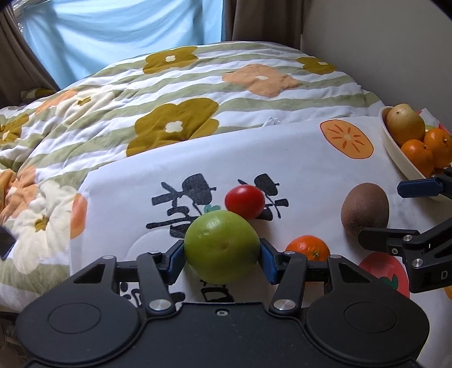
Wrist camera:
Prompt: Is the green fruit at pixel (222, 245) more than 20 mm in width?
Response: Yes

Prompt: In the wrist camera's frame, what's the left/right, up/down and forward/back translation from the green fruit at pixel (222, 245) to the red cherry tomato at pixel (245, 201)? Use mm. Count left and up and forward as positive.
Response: [-19, 25, 50]

